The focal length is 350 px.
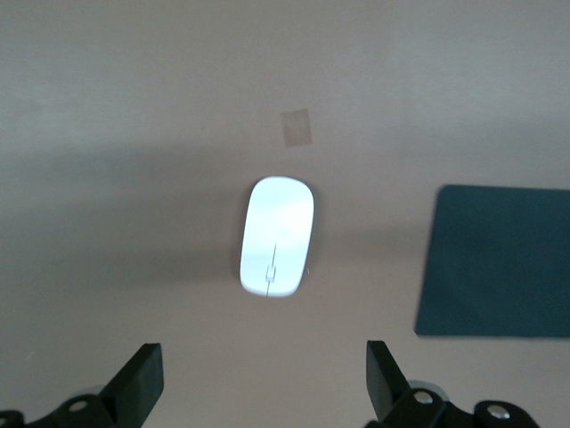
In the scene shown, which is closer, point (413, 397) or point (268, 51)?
point (413, 397)

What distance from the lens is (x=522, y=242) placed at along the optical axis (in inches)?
13.21

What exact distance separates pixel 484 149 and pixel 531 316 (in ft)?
0.612

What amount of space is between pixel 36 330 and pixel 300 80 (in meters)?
0.349

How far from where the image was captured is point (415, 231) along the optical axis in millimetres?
329

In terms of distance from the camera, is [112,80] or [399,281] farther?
[399,281]

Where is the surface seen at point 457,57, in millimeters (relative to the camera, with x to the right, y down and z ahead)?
(145, -137, 292)

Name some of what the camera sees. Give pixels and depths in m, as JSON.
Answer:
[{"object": "mouse", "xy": [277, 235], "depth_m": 0.316}]

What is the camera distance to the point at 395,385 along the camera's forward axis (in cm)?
11.4

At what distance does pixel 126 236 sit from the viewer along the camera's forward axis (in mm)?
319

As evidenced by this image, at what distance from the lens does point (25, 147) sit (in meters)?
0.295

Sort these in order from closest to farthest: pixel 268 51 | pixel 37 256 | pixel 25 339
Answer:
pixel 268 51 → pixel 37 256 → pixel 25 339

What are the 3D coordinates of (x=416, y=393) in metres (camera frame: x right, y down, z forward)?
(0.040, 0.054, 0.106)

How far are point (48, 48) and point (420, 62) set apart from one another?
0.307m

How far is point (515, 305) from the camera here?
35.3 centimetres

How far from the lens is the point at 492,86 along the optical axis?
299 millimetres

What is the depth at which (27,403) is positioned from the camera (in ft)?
1.180

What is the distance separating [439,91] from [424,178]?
0.077m
